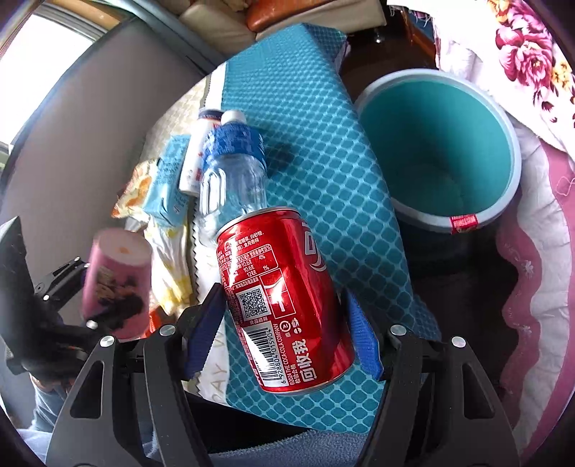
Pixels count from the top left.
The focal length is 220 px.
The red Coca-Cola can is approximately 0.054 metres in width.
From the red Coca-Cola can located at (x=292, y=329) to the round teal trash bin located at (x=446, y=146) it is 0.416 metres.
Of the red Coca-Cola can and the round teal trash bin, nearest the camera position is the red Coca-Cola can.
